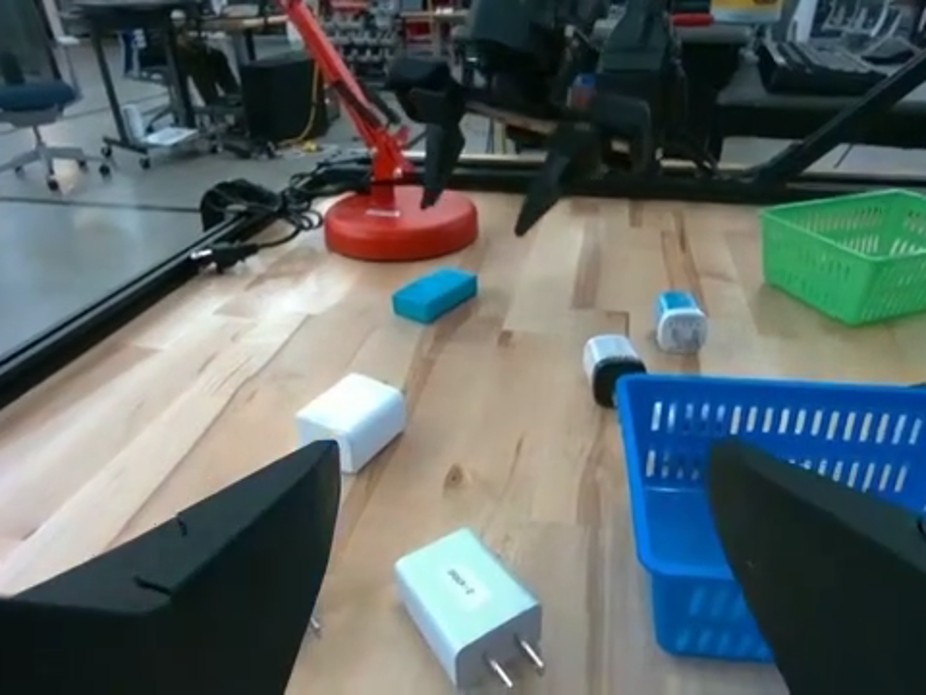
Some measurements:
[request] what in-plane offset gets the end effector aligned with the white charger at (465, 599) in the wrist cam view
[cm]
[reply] left: 1.2 cm; down: 10.1 cm
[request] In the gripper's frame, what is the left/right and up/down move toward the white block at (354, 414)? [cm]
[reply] left: 6.8 cm; down: 7.8 cm
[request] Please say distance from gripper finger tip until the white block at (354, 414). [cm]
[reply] 21.0 cm
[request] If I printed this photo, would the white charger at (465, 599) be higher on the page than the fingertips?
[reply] no
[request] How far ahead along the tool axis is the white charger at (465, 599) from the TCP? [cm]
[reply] 8.0 cm
